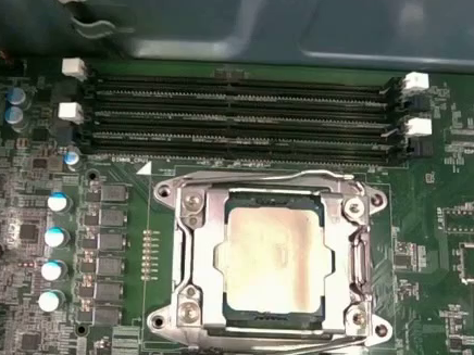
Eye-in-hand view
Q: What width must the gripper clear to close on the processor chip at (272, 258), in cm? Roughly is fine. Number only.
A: 5
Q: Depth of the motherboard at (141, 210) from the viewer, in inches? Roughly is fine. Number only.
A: 7
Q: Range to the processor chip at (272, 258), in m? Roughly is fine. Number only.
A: 0.18
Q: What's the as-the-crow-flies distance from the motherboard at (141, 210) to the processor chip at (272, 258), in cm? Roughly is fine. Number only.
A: 6
